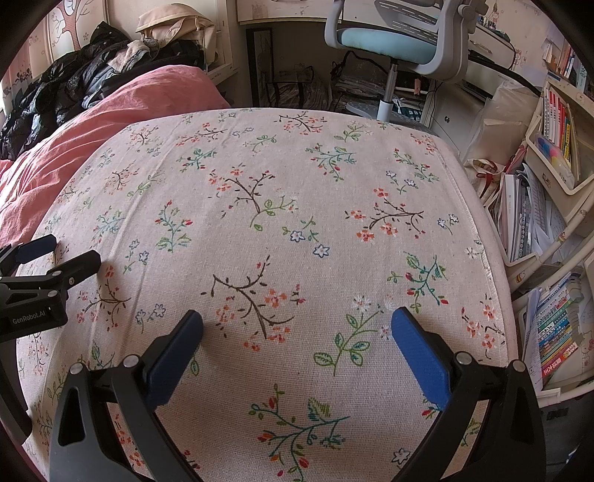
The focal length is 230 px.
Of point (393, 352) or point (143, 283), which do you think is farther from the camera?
point (143, 283)

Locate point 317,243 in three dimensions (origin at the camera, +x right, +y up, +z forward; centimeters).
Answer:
(1.2, 0.3, 13.7)

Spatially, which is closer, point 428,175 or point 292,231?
point 292,231

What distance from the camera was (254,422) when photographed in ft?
0.267

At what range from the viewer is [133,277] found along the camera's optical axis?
0.399 feet

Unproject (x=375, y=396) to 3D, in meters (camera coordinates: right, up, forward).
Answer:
(0.036, -0.068, 0.086)

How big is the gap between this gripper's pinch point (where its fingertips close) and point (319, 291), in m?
0.021

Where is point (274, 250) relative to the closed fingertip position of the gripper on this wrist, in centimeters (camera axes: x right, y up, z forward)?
(-1.4, 3.6, 0.5)

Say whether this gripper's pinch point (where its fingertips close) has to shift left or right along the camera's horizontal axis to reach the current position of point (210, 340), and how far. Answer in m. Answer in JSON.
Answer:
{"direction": "left", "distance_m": 0.045}

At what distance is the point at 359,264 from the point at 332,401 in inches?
2.99

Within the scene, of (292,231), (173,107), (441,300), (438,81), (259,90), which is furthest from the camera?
(259,90)

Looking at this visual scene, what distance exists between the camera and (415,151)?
0.196 meters

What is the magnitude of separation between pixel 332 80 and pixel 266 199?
1.217 m

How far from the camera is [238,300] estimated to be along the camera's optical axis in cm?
11.6

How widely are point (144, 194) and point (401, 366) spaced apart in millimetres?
228

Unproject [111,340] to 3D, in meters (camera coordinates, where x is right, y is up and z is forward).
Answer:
(-0.113, -0.056, 0.096)

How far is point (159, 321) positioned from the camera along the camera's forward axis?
4.21 inches

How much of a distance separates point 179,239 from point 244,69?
3.355ft

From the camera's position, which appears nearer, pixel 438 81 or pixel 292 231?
pixel 292 231

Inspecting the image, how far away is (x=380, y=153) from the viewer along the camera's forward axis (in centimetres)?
19.1

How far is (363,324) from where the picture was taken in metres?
0.107

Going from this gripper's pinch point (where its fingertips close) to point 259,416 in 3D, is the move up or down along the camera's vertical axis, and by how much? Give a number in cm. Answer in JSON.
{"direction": "down", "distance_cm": 4.0}

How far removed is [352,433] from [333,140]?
0.228m

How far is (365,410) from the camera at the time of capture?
8.2cm

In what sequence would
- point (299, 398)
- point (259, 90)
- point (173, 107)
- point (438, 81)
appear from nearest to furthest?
point (299, 398) < point (173, 107) < point (438, 81) < point (259, 90)

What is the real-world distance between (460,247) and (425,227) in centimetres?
3.0

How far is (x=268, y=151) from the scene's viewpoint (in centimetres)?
19.2
